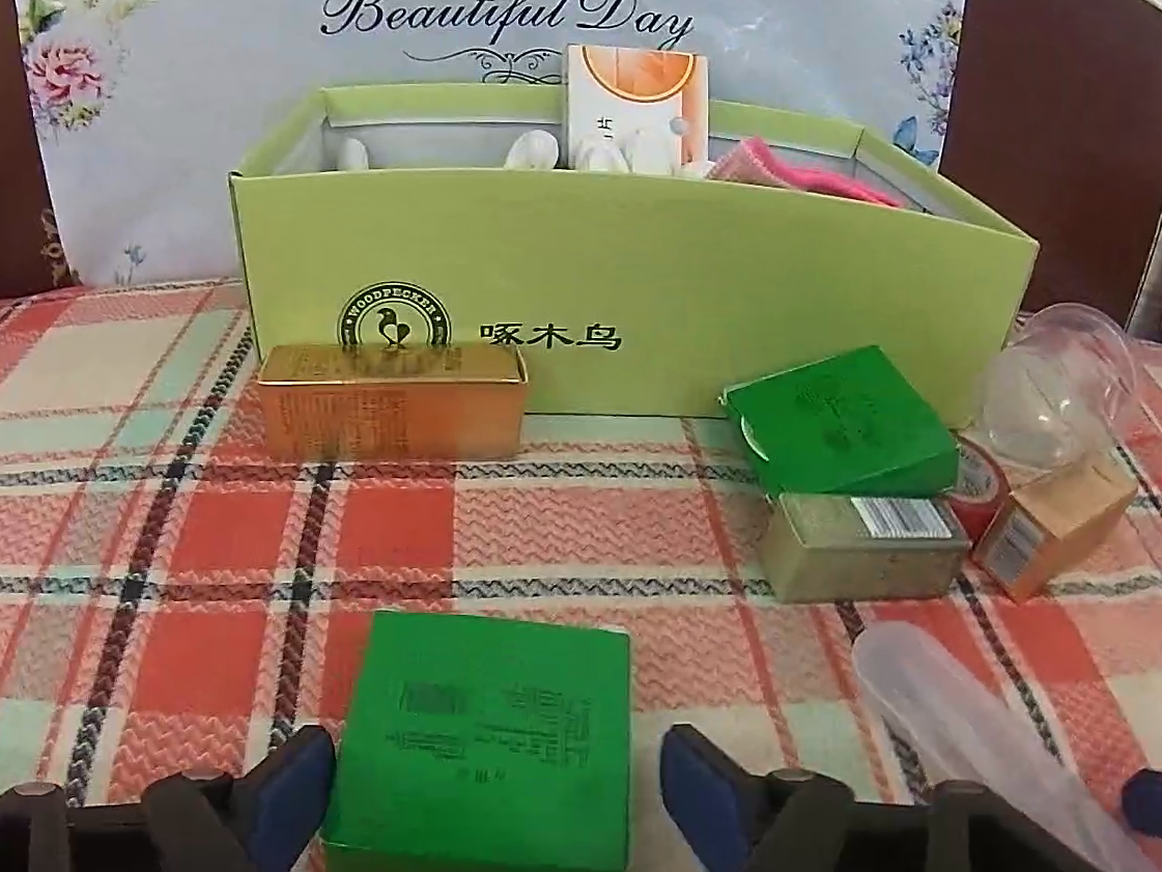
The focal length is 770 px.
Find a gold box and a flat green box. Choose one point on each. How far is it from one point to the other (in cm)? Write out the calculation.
Gold box: pixel (395, 400), depth ≈ 22.8 cm
Flat green box: pixel (483, 763), depth ≈ 13.8 cm
Offset across the image ≈ 8.9 cm
Depth offset = 22.8 - 13.8 = 9.0 cm
Distance = sqrt(offset across the image^2 + depth offset^2) = sqrt(8.9^2 + 9.0^2) = 12.7 cm
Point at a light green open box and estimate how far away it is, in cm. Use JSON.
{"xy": [633, 307], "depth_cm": 23.4}
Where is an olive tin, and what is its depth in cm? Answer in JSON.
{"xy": [861, 545], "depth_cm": 19.3}
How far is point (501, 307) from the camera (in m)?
0.234
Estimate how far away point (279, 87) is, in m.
0.307
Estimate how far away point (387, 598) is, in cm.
20.4
